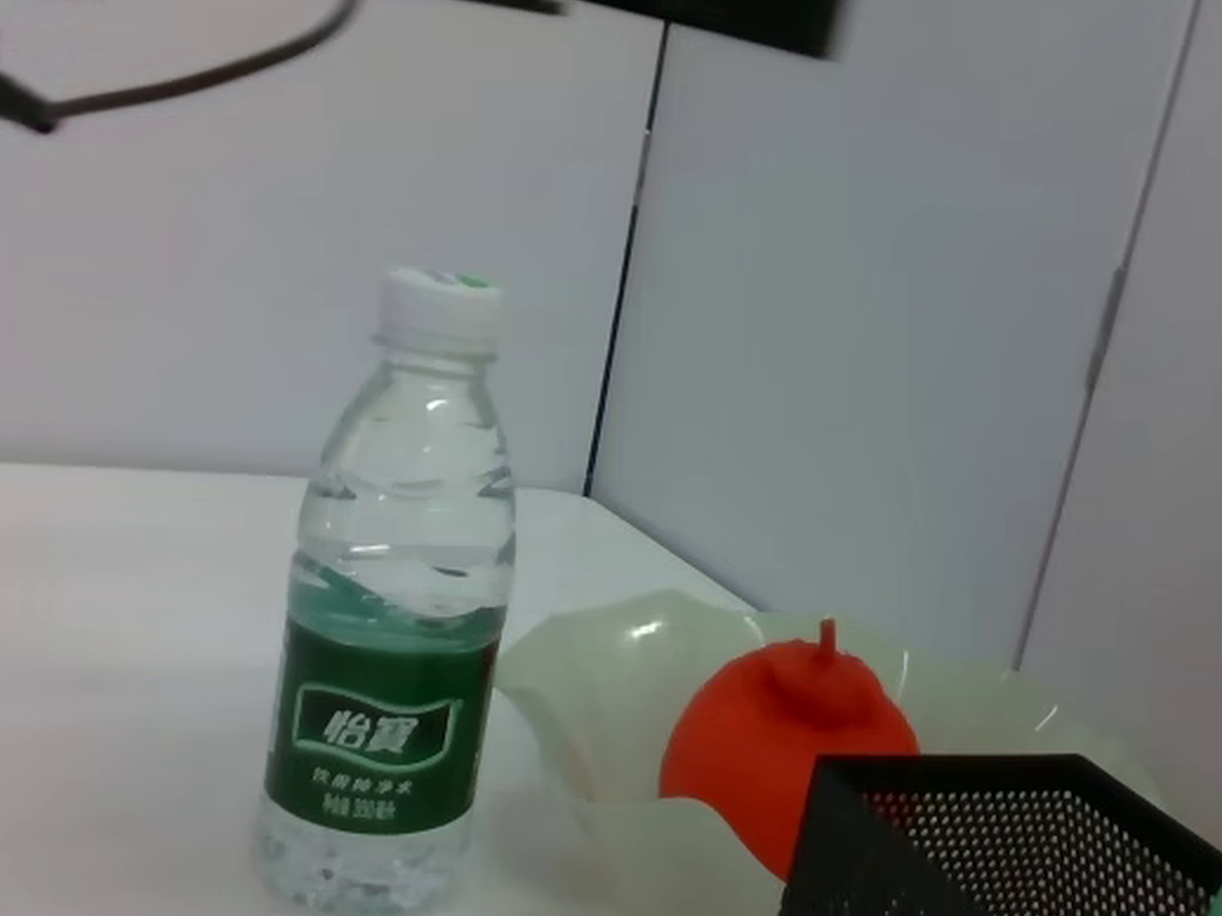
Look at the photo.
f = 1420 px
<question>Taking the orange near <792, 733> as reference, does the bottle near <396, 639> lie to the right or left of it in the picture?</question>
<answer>left</answer>
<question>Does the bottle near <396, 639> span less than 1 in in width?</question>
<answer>No</answer>
